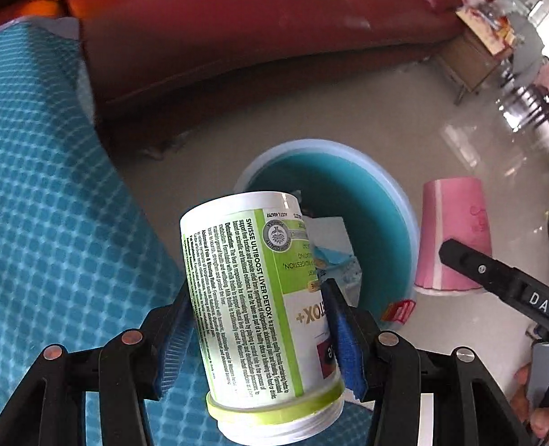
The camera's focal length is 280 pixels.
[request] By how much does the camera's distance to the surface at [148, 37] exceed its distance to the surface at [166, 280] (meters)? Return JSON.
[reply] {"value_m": 0.177}
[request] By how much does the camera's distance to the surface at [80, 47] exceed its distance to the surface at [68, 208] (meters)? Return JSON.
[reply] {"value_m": 0.141}
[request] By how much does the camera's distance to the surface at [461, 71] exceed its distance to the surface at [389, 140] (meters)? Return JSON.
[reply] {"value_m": 0.245}
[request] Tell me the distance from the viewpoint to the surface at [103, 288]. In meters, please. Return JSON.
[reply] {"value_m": 0.141}
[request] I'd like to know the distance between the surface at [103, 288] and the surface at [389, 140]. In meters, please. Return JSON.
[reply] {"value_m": 1.095}
